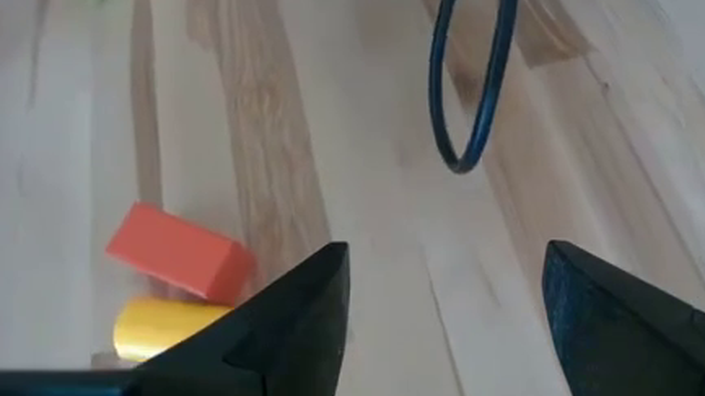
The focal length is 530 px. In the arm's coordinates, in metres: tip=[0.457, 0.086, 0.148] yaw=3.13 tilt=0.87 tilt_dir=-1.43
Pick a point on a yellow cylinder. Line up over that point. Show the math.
Yellow cylinder: at (165, 328)
Spot straight below the gripper: (481, 374)
Offset right in the image ~ -0.141 m
Offset up in the image ~ 0.017 m
Image right, in the arm's axes = (cos(yaw), sin(yaw)) = (cos(3.13), sin(3.13)) = (-1.000, 0.012)
Image up, in the arm's axes = (-sin(yaw), cos(yaw)) = (-0.012, -1.000)
Move = offset right * image right + offset up * image up = -0.141 * (-1.000, 0.012) + 0.017 * (-0.012, -1.000) = (0.141, -0.019) m
Target = tip + move = (0.457, 0.086) + (0.141, -0.019) = (0.598, 0.067) m
Length of the move = sqrt(0.141**2 + (-0.019)**2) = 0.142 m
Lined up already (within 0.02 m)? 0.142 >= 0.02, so no
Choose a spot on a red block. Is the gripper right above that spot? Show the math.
Red block: at (181, 253)
Spot straight below the gripper: (481, 374)
Offset right in the image ~ -0.138 m
Offset up in the image ~ 0.051 m
Image right, in the arm's axes = (cos(yaw), sin(yaw)) = (cos(3.13), sin(3.13)) = (-1.000, 0.012)
Image up, in the arm's axes = (-sin(yaw), cos(yaw)) = (-0.012, -1.000)
Move = offset right * image right + offset up * image up = -0.138 * (-1.000, 0.012) + 0.051 * (-0.012, -1.000) = (0.137, -0.053) m
Target = tip + move = (0.457, 0.086) + (0.137, -0.053) = (0.594, 0.033) m
Length of the move = sqrt(0.137**2 + (-0.053)**2) = 0.147 m
Lined up (within 0.02 m)? 0.147 >= 0.02, so no
